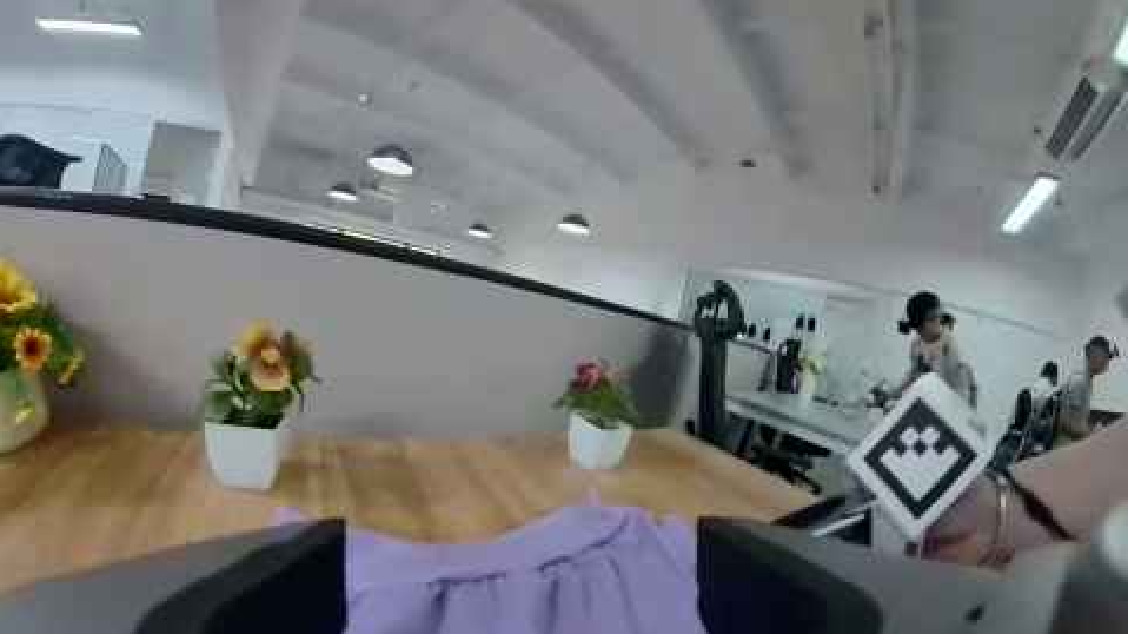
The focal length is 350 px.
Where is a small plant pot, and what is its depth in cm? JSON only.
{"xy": [589, 446], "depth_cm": 48.0}
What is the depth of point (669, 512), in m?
0.40
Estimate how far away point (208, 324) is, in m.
0.35
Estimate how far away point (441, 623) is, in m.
0.19
